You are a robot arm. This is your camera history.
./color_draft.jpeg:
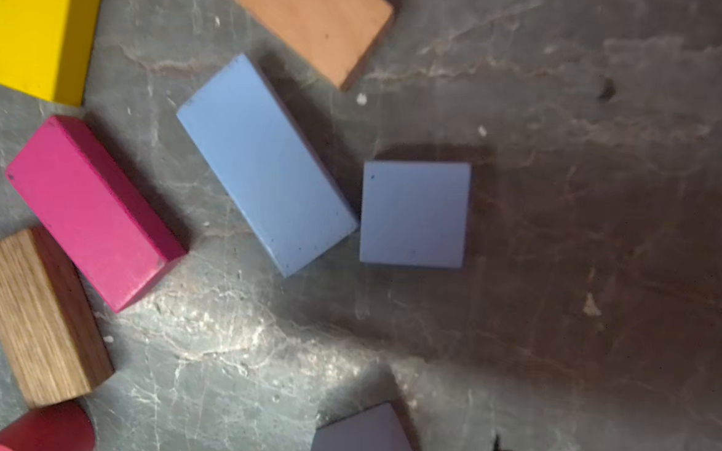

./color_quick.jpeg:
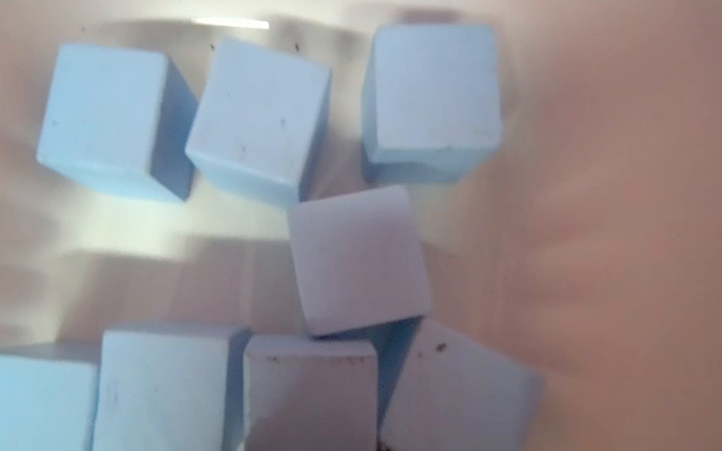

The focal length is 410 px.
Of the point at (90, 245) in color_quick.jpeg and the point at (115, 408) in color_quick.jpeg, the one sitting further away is the point at (90, 245) in color_quick.jpeg.
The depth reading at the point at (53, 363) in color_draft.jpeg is 13 cm.
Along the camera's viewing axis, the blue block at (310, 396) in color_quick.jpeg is 8 cm out.
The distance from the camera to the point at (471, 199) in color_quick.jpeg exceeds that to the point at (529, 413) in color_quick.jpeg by 4 cm.
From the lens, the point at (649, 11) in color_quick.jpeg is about 9 cm away.
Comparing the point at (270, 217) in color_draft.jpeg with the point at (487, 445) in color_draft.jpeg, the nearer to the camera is the point at (270, 217) in color_draft.jpeg.
